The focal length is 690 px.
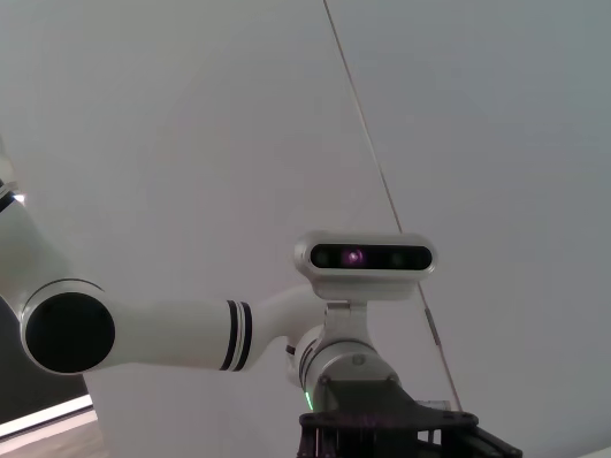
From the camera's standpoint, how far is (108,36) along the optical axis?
0.809 metres

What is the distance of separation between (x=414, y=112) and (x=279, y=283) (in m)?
0.256

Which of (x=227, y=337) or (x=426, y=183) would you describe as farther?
(x=426, y=183)

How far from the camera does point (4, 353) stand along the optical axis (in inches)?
187.42

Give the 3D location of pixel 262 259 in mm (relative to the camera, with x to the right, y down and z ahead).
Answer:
(-50, 36, 810)

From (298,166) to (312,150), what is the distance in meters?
0.025

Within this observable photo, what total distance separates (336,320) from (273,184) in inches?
13.65

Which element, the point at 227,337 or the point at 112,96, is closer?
the point at 227,337

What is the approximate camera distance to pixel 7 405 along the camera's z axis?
188.12 inches

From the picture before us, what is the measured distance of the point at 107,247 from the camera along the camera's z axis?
80.4 cm

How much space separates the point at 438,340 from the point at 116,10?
53.3 centimetres

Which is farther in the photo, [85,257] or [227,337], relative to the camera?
[85,257]

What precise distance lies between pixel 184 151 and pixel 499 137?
369 mm

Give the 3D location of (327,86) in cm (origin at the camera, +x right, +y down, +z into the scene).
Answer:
(2.5, -16.5, 81.5)

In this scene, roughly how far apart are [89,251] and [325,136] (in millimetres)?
302

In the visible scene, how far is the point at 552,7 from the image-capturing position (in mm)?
825

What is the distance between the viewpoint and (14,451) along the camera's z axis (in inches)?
194.21

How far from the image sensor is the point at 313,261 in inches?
17.88

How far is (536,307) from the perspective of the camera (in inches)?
32.44

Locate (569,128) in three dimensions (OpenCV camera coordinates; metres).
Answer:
(0.310, -0.118, 0.826)

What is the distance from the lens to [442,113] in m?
0.820
